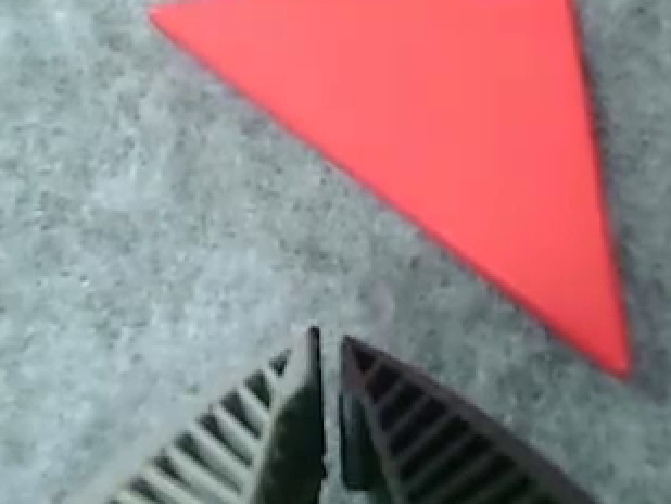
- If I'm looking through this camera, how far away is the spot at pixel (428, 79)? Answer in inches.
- About 5.1 in.
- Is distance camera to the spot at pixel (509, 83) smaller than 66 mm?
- nope
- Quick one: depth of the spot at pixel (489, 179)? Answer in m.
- 0.126 m, roughly.
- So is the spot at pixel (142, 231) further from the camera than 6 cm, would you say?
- yep
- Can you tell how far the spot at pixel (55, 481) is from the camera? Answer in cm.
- 13.3 cm.
